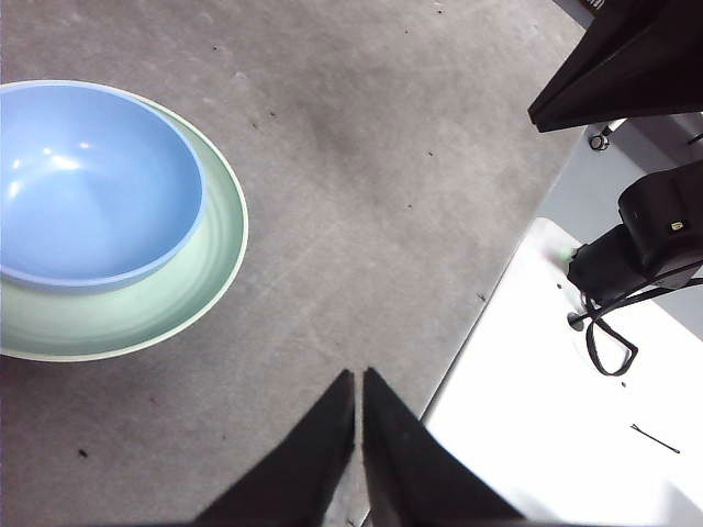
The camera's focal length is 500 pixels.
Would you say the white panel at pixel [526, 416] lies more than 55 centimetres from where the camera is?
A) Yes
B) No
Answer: B)
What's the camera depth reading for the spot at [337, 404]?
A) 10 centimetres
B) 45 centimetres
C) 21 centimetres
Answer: A)
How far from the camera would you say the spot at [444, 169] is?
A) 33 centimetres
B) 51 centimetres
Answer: B)
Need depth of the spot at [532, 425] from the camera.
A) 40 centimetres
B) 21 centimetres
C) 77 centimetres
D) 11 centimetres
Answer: A)
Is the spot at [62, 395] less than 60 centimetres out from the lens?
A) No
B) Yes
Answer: B)
